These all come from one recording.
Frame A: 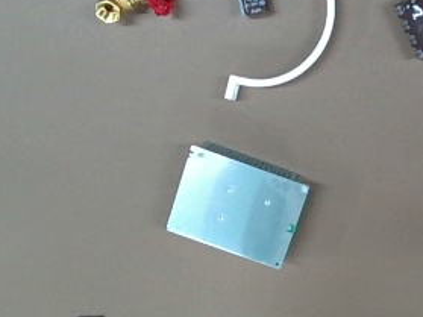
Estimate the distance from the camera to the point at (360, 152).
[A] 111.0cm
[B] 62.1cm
B
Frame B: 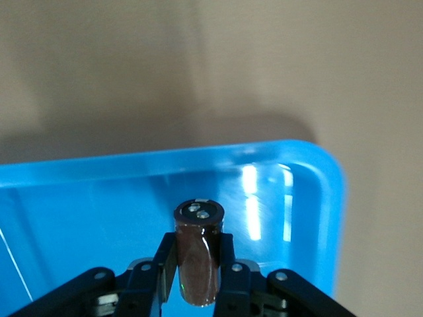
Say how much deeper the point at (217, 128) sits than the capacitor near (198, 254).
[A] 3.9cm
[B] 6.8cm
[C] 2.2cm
C
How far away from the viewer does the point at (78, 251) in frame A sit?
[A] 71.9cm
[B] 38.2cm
A
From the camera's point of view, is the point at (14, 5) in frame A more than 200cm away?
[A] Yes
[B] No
B
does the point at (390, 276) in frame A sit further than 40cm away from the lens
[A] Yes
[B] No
A
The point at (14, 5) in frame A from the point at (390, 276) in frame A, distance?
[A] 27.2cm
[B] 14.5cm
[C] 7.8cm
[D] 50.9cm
D
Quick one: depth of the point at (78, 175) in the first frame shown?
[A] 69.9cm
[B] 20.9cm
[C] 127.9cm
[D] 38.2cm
A
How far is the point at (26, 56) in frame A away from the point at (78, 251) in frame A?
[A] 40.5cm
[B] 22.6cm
B
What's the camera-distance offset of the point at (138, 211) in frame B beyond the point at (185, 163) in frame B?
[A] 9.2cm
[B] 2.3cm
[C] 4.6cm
C
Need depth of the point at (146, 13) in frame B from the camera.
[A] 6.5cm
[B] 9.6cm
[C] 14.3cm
C
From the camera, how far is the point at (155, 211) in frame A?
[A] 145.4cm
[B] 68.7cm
B
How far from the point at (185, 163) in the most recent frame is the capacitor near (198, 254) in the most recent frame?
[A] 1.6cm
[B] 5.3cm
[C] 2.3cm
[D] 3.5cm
B
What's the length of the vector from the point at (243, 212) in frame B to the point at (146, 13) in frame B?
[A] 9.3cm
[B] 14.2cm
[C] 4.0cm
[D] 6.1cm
B
